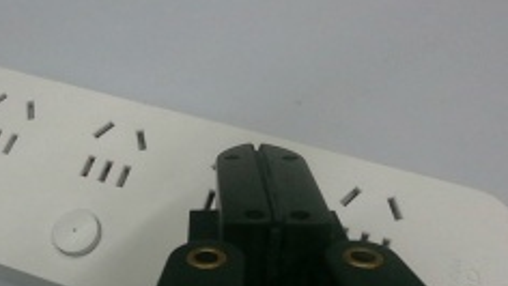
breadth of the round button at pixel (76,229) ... 15 mm
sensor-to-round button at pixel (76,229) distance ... 143 mm
